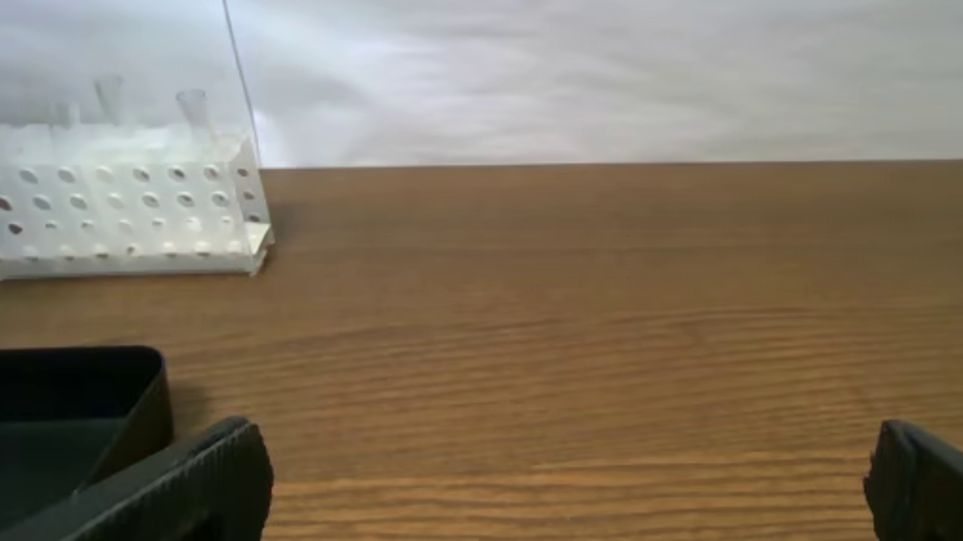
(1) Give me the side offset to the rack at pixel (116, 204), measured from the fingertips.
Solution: 31.4 cm left.
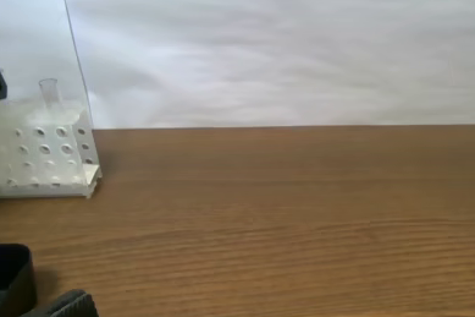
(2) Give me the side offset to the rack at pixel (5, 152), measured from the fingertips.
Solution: 31.0 cm left.
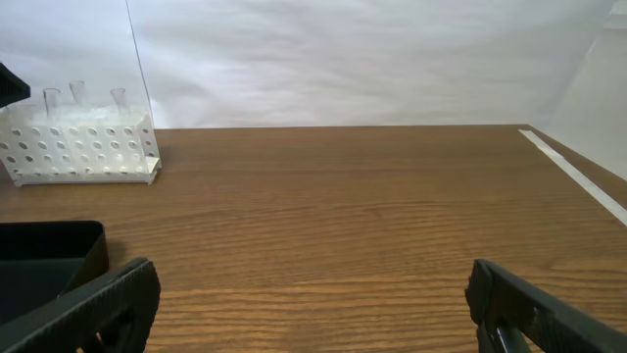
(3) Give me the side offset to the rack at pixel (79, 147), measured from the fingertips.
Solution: 31.5 cm left.
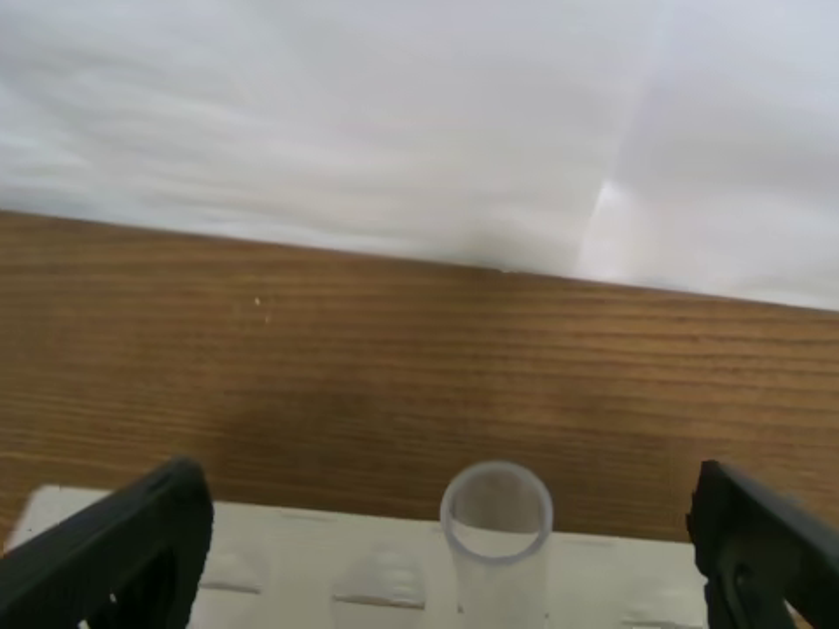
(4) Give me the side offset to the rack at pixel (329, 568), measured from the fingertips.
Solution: 4.7 cm left.
